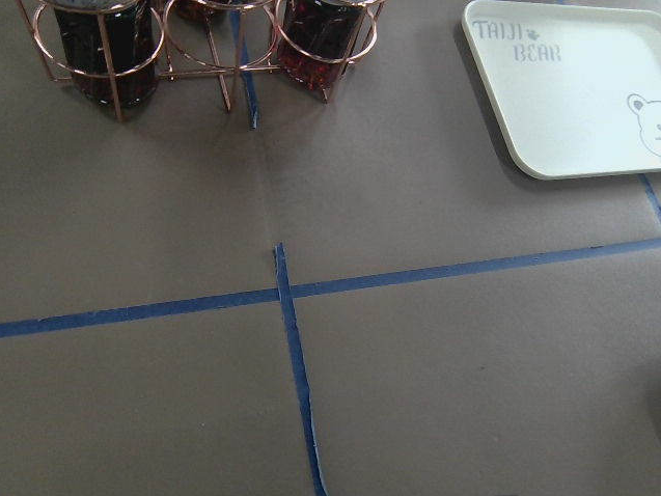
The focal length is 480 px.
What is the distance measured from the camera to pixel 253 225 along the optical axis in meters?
0.378

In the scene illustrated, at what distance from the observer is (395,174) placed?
0.427 metres

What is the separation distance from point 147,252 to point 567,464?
355 millimetres

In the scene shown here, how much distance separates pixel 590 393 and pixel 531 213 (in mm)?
164

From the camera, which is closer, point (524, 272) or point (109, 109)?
point (109, 109)

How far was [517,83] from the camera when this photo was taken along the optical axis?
0.501 meters

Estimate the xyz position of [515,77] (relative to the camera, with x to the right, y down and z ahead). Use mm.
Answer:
(193, -178, 505)

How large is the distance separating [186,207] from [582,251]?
35.4 centimetres

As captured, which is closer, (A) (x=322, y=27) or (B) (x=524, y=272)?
(A) (x=322, y=27)

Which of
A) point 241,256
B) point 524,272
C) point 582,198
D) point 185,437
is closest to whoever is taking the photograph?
point 185,437

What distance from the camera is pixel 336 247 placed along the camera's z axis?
388mm

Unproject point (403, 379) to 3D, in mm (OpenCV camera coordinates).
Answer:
(55, 99, 363)

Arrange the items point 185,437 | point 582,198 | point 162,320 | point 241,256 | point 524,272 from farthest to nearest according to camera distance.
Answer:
point 582,198
point 524,272
point 241,256
point 162,320
point 185,437

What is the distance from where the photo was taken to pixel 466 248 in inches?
16.45

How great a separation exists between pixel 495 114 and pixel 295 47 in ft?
0.700

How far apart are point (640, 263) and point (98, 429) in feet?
1.573

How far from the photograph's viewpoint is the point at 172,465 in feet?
1.002

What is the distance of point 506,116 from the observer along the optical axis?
481 millimetres

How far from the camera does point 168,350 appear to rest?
33.1 centimetres

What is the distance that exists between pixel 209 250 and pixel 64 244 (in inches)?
3.88

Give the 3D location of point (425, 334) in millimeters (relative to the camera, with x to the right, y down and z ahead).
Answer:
(75, 68, 380)

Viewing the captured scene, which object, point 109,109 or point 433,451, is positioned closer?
point 433,451

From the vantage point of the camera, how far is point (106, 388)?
313mm
